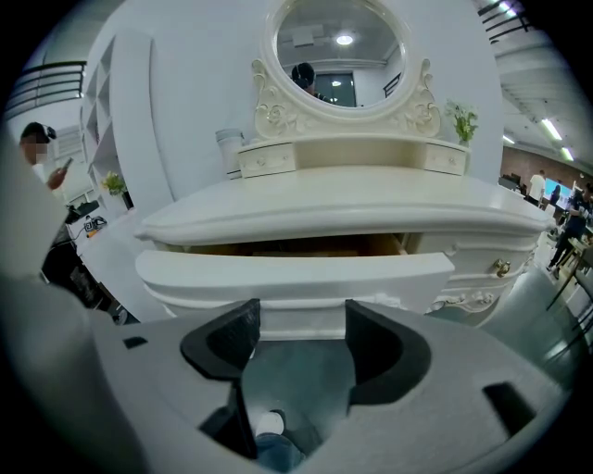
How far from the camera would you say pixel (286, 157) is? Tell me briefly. The photo places pixel (286, 157) at a depth of 360 mm.
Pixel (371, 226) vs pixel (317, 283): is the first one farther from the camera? yep
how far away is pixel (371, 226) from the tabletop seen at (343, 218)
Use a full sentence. distance from the tabletop seen at (343, 218) to pixel (371, 226) is roughly 28 mm
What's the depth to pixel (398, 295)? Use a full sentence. The estimated depth of pixel (398, 295) from the camera is 90 mm.
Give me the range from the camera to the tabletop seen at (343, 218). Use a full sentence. The estimated depth of the tabletop seen at (343, 218) from the camera is 118 mm.
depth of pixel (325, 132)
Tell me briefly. The range from the camera to pixel (325, 132) is 398 mm.
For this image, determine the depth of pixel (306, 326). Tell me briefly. Pixel (306, 326) appears at a camera distance of 100 mm.
